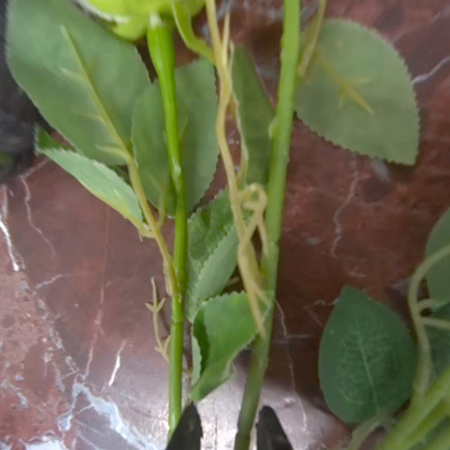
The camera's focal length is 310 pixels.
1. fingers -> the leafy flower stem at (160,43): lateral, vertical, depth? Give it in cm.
1.8 to the left; 9.6 up; 5.1 forward
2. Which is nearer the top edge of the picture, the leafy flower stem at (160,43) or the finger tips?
the leafy flower stem at (160,43)
